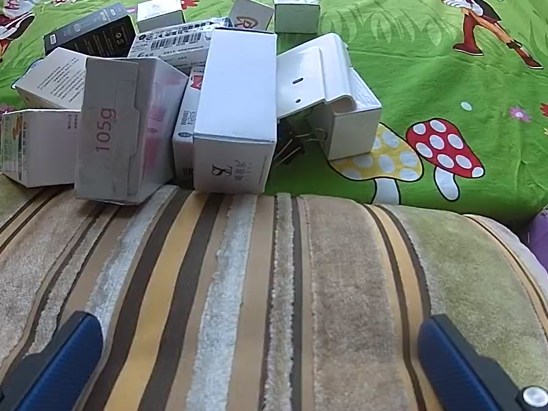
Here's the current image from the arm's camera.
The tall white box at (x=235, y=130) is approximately 34 mm in width.
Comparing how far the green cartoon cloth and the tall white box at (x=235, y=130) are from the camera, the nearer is the tall white box.
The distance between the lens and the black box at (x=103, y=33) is 289 mm.
